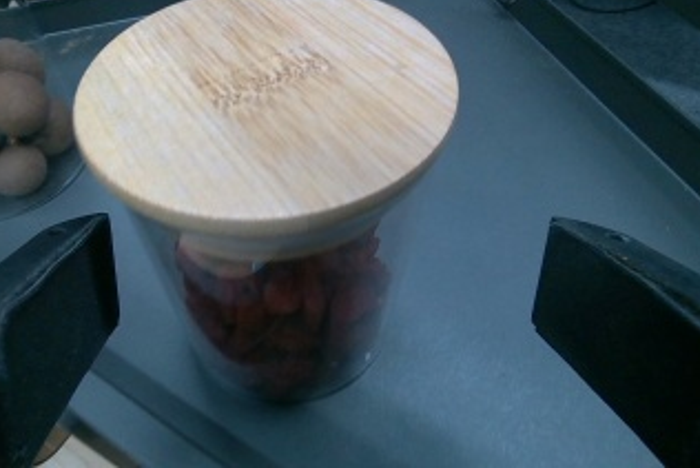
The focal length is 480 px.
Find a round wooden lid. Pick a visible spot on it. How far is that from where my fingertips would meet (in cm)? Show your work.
Where the fingertips would meet: pixel (320, 229), depth ≈ 11.2 cm
Round wooden lid: pixel (264, 103), depth ≈ 8.0 cm
Ahead = object depth - fingertip depth = 8.0 - 11.2 = -3.2 cm
Right of the fingertips ≈ -1.2 cm
Down from the fingertips ≈ -2.3 cm
Straight-line distance = √(ahead² + right² + down²) = √((-3.2)² + (-1.2)² + (-2.3)²) = 4.1 cm
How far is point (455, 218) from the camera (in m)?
0.169
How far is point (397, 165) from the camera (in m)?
0.070
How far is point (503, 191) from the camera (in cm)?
17.5
